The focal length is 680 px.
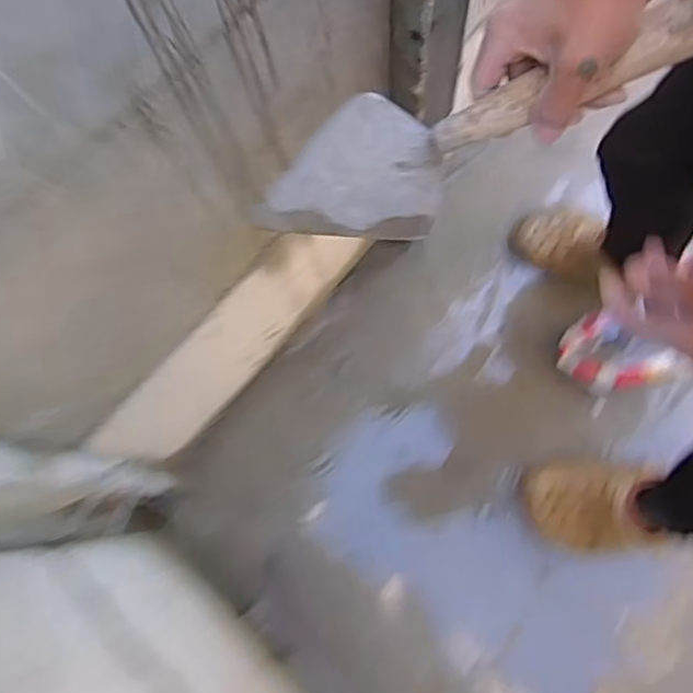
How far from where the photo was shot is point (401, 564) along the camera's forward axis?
54.13 inches

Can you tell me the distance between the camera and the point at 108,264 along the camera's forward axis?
0.53 m

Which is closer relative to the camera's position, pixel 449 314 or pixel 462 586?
pixel 449 314

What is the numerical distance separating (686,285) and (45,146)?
0.40 metres

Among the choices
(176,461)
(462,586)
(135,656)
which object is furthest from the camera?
(462,586)

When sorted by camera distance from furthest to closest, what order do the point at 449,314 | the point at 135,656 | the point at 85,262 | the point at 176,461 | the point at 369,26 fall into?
1. the point at 449,314
2. the point at 176,461
3. the point at 135,656
4. the point at 369,26
5. the point at 85,262

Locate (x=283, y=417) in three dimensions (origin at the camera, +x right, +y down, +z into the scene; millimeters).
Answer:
(-102, 92, 1146)

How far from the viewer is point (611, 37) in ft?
1.13

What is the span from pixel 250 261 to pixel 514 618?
36.35 inches

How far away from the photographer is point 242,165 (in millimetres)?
586

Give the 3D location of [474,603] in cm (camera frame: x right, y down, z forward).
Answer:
(23.1, 43.0, 136.7)

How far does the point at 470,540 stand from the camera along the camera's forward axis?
4.824 feet

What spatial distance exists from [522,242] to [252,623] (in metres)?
0.68

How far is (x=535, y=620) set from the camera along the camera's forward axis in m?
1.38

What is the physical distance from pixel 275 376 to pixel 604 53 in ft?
2.74

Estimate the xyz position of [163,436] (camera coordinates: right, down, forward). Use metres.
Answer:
(-0.243, 0.101, 0.959)

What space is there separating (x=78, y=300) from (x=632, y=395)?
2.762 ft

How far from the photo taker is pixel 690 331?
438mm

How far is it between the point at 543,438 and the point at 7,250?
0.84 meters

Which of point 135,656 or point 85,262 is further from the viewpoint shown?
point 135,656

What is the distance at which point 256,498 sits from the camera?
113.4 centimetres

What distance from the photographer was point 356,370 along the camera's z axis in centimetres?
118.4
